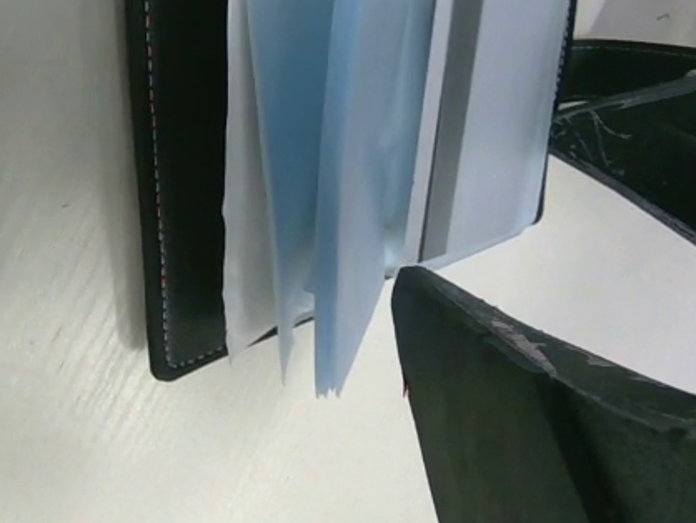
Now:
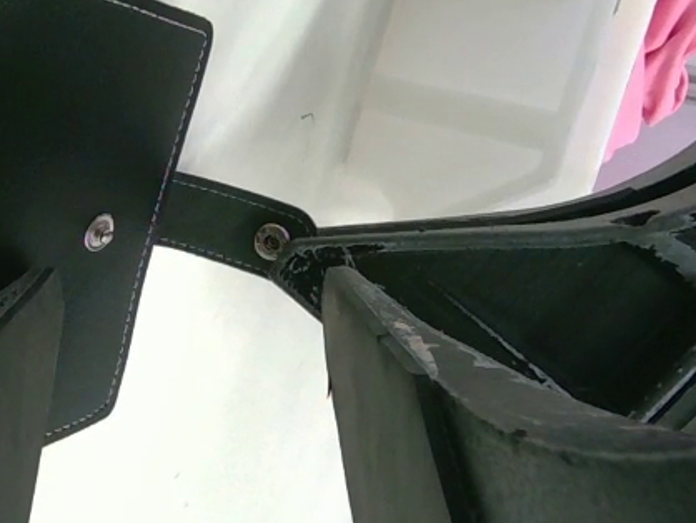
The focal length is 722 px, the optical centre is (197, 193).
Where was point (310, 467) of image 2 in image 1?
hidden
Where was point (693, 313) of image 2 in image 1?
moved
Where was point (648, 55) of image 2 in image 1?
out of view
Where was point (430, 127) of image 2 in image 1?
out of view
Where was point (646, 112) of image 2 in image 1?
out of view
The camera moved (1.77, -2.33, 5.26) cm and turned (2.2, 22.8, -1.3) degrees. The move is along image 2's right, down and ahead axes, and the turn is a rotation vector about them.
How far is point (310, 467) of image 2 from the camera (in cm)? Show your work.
Same point in image 1: hidden, so can't triangulate
Depth ~ 37.4 cm
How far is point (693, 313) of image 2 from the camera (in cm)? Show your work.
Same point in image 1: it moved, so can't triangulate
Depth ~ 14.7 cm
